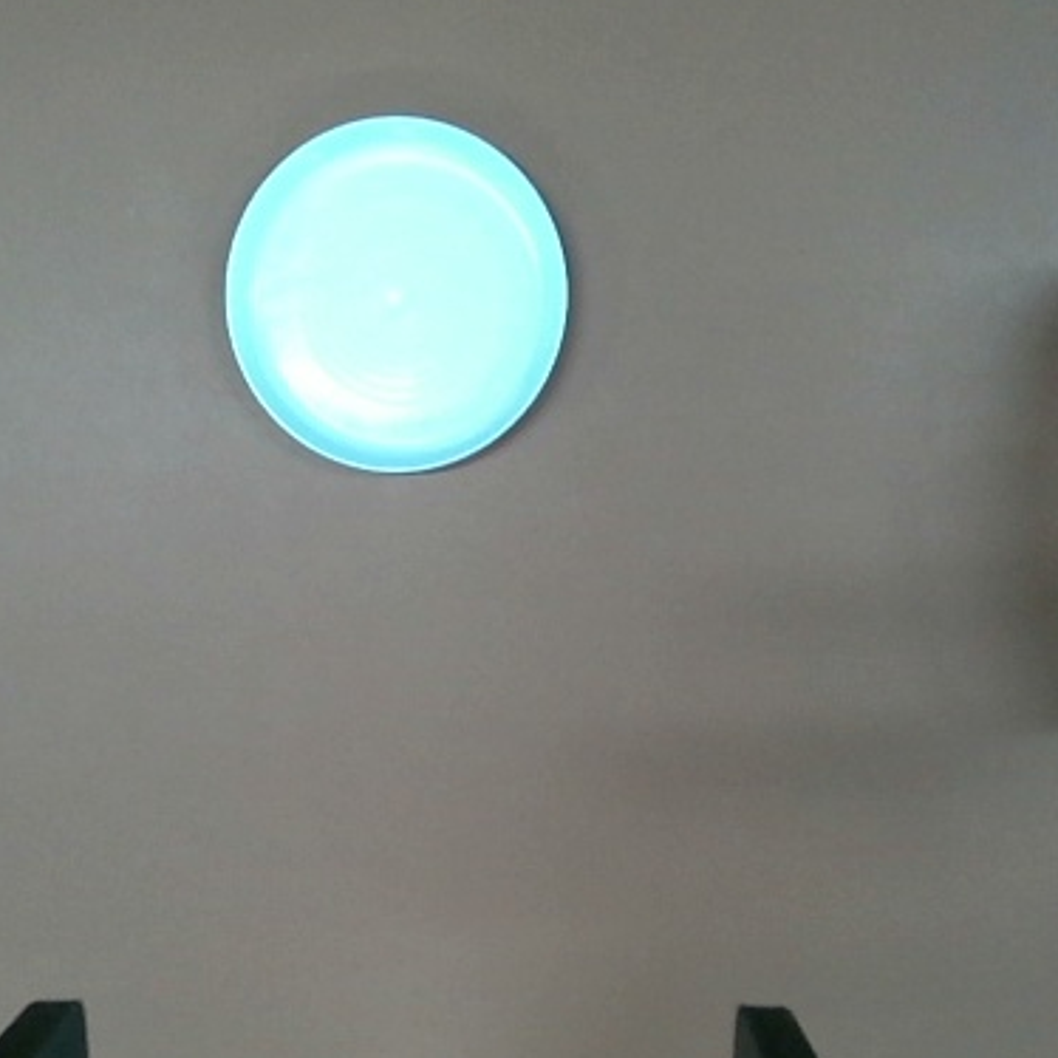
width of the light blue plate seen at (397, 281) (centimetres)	18.4
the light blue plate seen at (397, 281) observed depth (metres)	0.599
